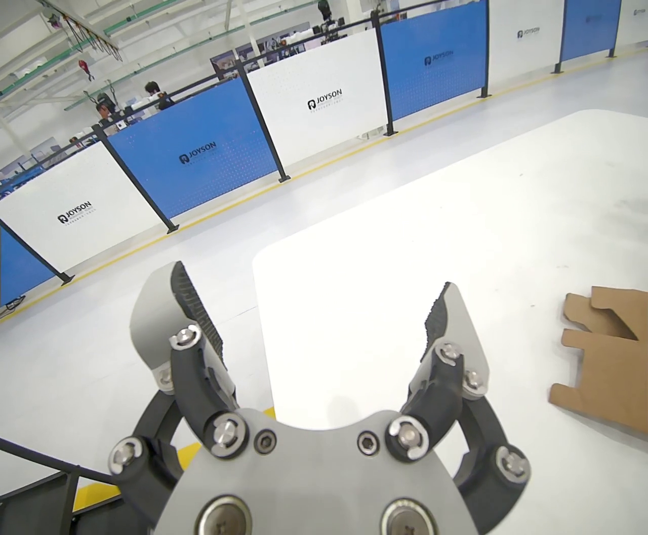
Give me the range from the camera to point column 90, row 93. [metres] Around 3.678 m.
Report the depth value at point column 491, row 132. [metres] 2.201 m.
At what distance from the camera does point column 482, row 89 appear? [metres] Maybe 2.954 m.
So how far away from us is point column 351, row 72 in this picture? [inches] I'd estimate 96.8 in.
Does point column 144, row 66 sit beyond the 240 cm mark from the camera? yes
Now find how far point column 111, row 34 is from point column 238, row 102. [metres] 3.908 m or so.
